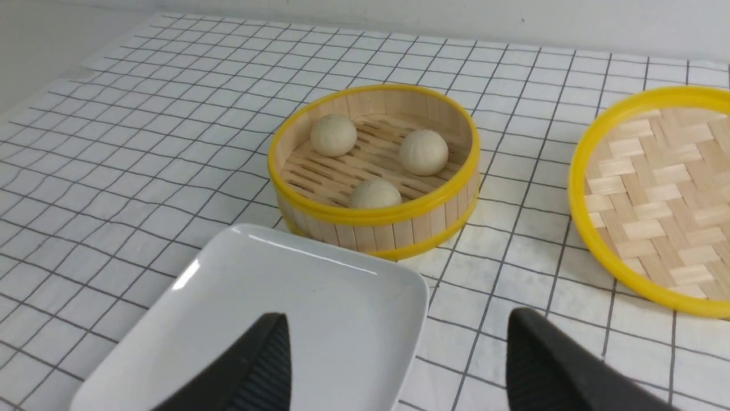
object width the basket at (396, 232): 21.0 cm
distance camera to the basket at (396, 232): 47.6 cm
